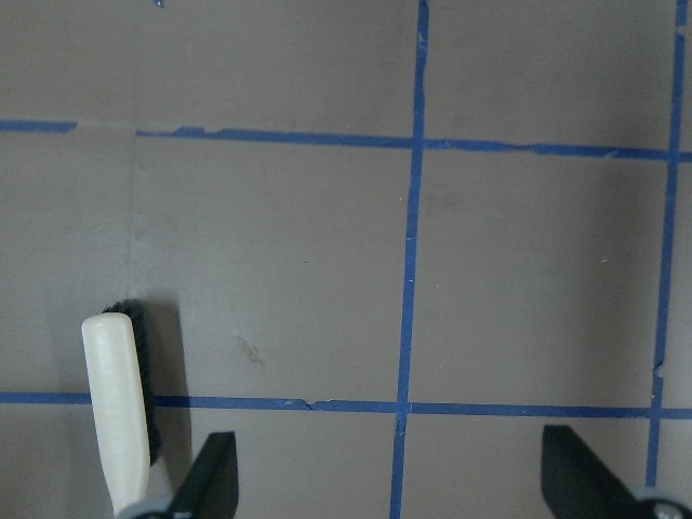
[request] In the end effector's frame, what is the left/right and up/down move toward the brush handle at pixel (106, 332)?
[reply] Left: 20.2 centimeters, down: 2.5 centimeters.
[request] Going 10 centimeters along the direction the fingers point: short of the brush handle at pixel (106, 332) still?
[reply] Yes.
